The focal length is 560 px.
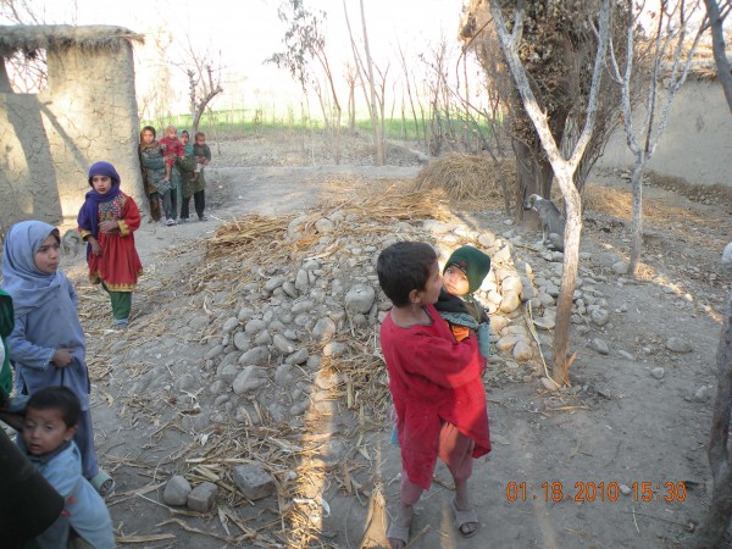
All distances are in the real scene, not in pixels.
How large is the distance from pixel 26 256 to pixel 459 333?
1955 millimetres

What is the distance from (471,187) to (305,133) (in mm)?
12816

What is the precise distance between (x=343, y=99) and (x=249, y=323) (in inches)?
1216

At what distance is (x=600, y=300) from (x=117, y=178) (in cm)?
403

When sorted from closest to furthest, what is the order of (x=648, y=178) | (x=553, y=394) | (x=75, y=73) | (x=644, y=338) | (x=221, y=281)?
(x=553, y=394)
(x=644, y=338)
(x=221, y=281)
(x=75, y=73)
(x=648, y=178)

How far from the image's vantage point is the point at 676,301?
474cm

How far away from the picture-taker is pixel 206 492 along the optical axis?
9.27 feet

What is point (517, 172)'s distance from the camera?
623cm

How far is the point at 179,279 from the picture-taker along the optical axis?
5766 mm

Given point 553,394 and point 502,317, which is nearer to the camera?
point 553,394

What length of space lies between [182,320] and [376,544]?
2.83m

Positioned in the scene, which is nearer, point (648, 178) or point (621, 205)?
point (621, 205)

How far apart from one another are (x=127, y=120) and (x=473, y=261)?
283 inches

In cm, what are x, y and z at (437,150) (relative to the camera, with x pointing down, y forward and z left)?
(-318, 1438, -184)

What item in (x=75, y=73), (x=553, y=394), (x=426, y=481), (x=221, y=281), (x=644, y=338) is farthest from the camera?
(x=75, y=73)

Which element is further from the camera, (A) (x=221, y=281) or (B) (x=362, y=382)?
(A) (x=221, y=281)

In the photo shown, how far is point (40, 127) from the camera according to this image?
7.88 m

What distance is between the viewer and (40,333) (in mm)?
2604

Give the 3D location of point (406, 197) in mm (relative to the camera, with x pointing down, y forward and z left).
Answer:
(-824, 5945, -435)

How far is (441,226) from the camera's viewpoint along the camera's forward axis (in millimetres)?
5004

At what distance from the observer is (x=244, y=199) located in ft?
31.9

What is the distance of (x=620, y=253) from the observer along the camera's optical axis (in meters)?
5.80

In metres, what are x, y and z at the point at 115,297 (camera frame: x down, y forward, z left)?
(0.20, 4.98, 2.23)
